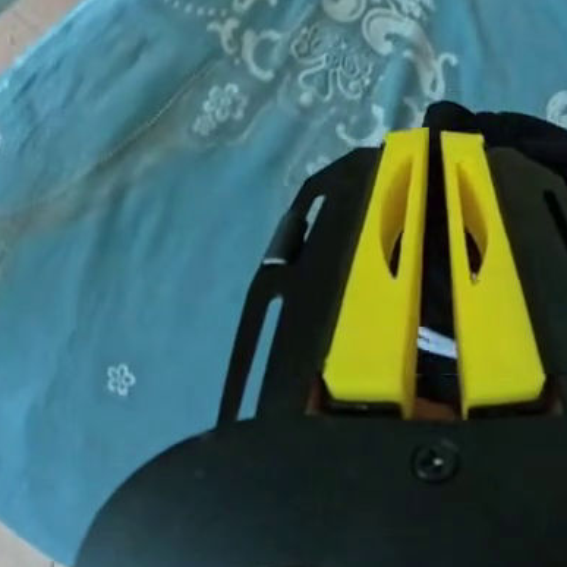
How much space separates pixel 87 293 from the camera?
0.30 metres

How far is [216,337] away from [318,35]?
10.78 inches

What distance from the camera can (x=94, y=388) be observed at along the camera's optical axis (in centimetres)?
29.8

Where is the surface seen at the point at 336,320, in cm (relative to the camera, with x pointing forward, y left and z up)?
(7.8, -0.9, -0.7)

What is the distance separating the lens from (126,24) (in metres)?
0.31

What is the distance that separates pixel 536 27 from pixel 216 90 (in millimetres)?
407

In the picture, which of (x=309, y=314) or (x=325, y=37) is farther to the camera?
(x=325, y=37)

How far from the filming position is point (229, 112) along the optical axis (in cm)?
32.2

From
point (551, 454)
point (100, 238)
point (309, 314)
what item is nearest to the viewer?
point (551, 454)

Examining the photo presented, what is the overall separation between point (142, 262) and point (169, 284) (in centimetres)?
2.5

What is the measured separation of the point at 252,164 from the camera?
0.32 m

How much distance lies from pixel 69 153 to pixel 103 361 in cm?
15.1

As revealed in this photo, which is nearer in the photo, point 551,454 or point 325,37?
point 551,454

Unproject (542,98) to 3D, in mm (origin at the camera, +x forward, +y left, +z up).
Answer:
(371, -292, 203)

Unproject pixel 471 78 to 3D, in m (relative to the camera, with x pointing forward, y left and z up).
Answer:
(0.358, -0.189, 0.210)

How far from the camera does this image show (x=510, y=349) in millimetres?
65

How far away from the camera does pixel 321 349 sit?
0.248 ft

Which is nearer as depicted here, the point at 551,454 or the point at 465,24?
the point at 551,454

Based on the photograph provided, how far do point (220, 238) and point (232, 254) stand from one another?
15 millimetres

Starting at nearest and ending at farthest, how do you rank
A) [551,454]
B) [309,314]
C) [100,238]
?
[551,454], [309,314], [100,238]

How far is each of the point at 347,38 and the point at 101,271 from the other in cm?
29.4

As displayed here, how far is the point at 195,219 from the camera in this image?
316mm

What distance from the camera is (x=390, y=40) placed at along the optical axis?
347 millimetres
